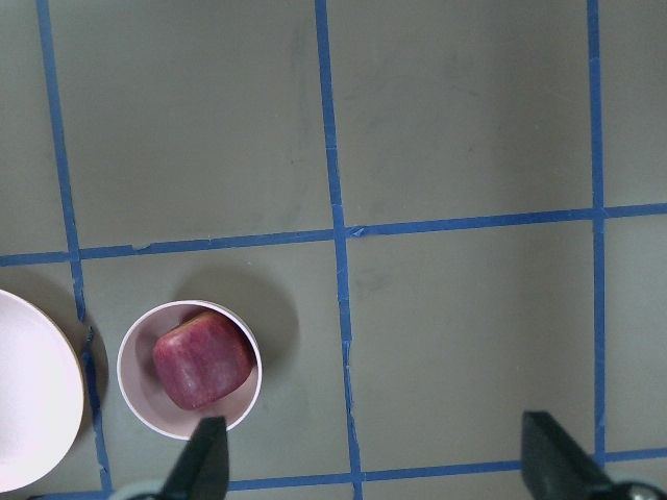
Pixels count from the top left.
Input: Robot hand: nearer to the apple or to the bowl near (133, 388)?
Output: apple
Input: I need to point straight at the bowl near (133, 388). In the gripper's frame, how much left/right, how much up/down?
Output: 0.184 m left; 0.082 m down
